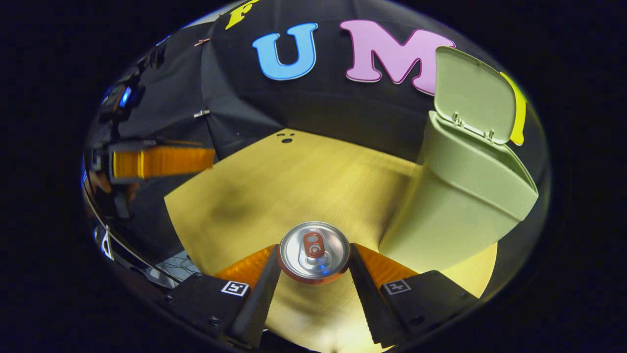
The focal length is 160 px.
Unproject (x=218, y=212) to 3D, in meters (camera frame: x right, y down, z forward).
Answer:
(-0.269, 0.096, 0.374)

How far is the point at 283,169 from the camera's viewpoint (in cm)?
52.5

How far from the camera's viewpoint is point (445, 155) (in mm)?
104

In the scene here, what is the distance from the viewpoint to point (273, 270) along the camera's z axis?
0.321 feet

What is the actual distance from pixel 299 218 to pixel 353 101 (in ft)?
1.528

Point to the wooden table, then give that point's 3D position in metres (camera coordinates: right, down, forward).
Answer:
(294, 176), at (-0.063, -0.018, 0.493)

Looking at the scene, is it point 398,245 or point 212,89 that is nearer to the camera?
point 398,245

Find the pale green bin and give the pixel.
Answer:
[465, 196]

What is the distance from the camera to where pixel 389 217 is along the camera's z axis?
0.350 m

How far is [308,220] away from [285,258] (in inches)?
10.17

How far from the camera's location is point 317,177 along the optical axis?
485 millimetres

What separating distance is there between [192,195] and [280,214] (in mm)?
348

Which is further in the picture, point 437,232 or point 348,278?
point 348,278

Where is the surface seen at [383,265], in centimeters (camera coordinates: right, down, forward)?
(5.0, 6.9, 9.1)

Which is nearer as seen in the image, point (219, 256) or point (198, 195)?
point (219, 256)

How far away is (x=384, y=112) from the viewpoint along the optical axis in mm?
439

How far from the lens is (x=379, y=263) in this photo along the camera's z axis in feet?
0.315

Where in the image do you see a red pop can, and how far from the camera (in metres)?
[314,252], 0.104 metres

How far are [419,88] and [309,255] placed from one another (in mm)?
511

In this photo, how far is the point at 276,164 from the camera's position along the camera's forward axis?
55.2cm
